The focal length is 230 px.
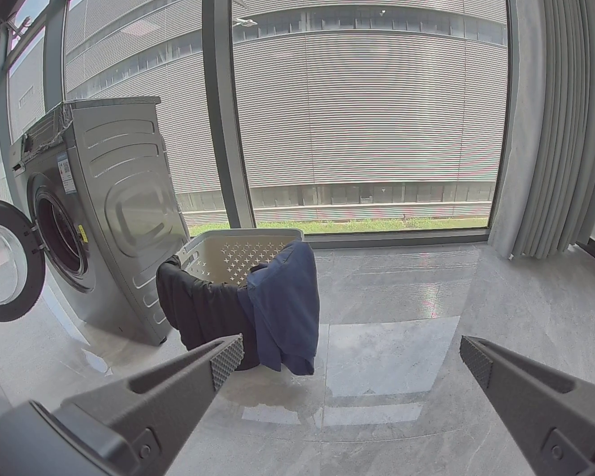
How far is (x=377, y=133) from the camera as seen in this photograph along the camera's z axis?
102.7 cm

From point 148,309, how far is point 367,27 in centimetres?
146.2

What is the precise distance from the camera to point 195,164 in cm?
125.6

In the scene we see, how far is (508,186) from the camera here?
2.640 ft

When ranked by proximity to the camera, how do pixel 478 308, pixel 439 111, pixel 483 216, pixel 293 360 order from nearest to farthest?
pixel 293 360 → pixel 478 308 → pixel 439 111 → pixel 483 216

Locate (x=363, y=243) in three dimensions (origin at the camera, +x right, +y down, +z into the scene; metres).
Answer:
(0.360, 0.031, 1.238)

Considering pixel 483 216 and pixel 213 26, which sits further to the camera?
pixel 483 216

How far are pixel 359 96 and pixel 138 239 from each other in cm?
108.5

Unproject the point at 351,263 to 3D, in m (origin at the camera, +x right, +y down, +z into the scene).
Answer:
(0.264, 0.130, 1.135)

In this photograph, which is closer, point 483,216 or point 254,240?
point 254,240

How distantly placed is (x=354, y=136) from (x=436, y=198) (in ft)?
1.898

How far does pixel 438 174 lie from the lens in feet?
3.501

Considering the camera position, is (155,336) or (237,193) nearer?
(155,336)

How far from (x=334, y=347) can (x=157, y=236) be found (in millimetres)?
735

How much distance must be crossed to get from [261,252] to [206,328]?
30.4cm

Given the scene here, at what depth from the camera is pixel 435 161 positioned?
3.391 ft

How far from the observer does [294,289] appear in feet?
1.745

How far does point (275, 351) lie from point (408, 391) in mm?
385

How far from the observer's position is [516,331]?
56.9 cm

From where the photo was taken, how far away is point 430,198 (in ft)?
3.748

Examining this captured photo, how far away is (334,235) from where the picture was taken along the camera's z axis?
131.7cm

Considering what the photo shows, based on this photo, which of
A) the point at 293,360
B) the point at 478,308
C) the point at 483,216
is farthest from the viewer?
the point at 483,216

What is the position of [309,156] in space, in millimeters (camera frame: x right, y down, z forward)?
(54, -417, 1150)
